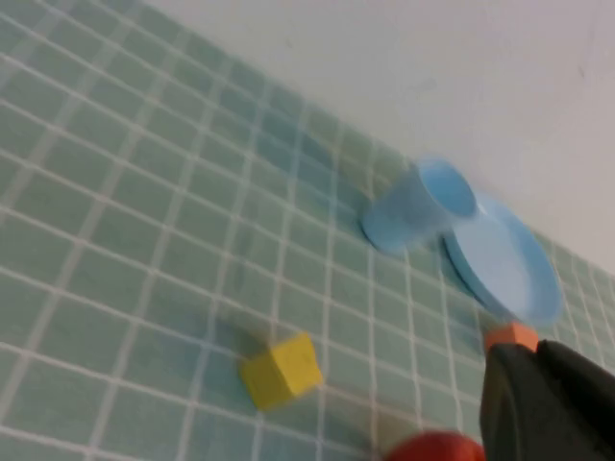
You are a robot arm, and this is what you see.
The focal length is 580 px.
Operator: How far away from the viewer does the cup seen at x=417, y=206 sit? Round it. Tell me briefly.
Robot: About 0.52 m.
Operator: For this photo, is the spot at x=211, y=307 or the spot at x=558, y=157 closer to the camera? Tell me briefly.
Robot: The spot at x=211, y=307 is closest.
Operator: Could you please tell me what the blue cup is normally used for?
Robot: Holding drinks
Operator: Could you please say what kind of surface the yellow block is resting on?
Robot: It is resting on a flat, grey-green surface that looks tiled.
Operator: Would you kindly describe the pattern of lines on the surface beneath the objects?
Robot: Pale lines cross each other to form a grid.
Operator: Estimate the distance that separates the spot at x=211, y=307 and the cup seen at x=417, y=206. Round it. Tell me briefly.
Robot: Approximately 0.21 m.
